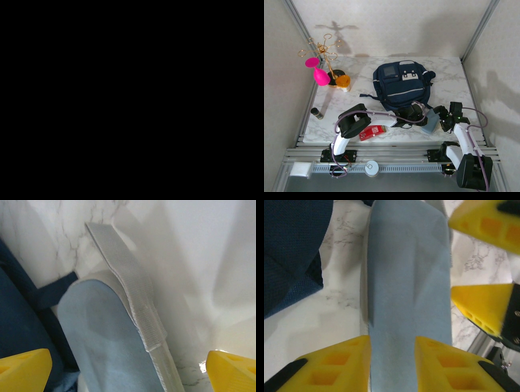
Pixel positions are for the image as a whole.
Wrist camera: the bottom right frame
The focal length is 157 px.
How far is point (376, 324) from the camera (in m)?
0.104
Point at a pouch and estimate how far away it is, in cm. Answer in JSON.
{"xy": [408, 280], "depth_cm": 11.1}
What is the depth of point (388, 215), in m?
0.107
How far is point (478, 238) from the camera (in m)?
0.081
